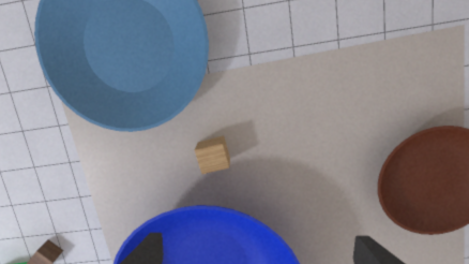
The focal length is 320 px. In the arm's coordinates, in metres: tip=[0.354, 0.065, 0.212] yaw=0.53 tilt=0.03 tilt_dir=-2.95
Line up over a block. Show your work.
Block: pixel (212, 155)
Going straight down, the gripper lands at: (246, 120)
Error right in the image: about -0.030 m
Error up in the image: about -0.025 m
Image right, in the arm's axes = (cos(yaw), sin(yaw)) = (cos(0.53), sin(0.53)) = (0.863, 0.506)
Image up, in the arm's axes = (-sin(yaw), cos(yaw)) = (-0.506, 0.863)
Move = error right * image right + error up * image up = -0.030 * (0.863, 0.506) + (-0.025) * (-0.506, 0.863) = (-0.013, -0.037) m
New position = tip + move = (0.354, 0.065) + (-0.013, -0.037) = (0.341, 0.028) m
Length of the move = sqrt((-0.013)^2 + (-0.037)^2) = 0.039 m
Lined up before moving (within 0.02 m)? 0.039 >= 0.02, so no
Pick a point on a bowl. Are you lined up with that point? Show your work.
Bowl: pixel (439, 179)
Going straight down, the gripper lands at: (246, 120)
Error right in the image: about 0.180 m
Error up in the image: about -0.055 m
Image right, in the arm's axes = (cos(yaw), sin(yaw)) = (cos(0.53), sin(0.53)) = (0.863, 0.506)
Image up, in the arm's axes = (-sin(yaw), cos(yaw)) = (-0.506, 0.863)
Move = error right * image right + error up * image up = 0.180 * (0.863, 0.506) + (-0.055) * (-0.506, 0.863) = (0.183, 0.044) m
New position = tip + move = (0.354, 0.065) + (0.183, 0.044) = (0.537, 0.109) m
Length of the move = sqrt(0.183^2 + 0.044^2) = 0.188 m
Lined up (within 0.02 m)? 0.188 >= 0.02, so no
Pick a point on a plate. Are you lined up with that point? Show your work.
Plate: pixel (121, 39)
Going straight down, the gripper lands at: (246, 120)
Error right in the image: about -0.112 m
Error up in the image: about 0.075 m
Image right, in the arm's axes = (cos(yaw), sin(yaw)) = (cos(0.53), sin(0.53)) = (0.863, 0.506)
Image up, in the arm's axes = (-sin(yaw), cos(yaw)) = (-0.506, 0.863)
Move = error right * image right + error up * image up = -0.112 * (0.863, 0.506) + 0.075 * (-0.506, 0.863) = (-0.135, 0.008) m
New position = tip + move = (0.354, 0.065) + (-0.135, 0.008) = (0.219, 0.073) m
Length of the move = sqrt((-0.135)^2 + 0.008^2) = 0.135 m
Lined up (within 0.02 m)? 0.135 >= 0.02, so no
